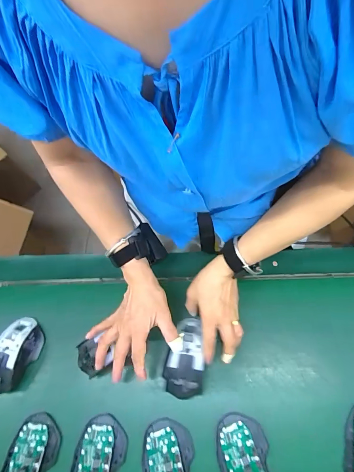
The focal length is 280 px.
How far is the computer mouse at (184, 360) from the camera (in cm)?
44.5
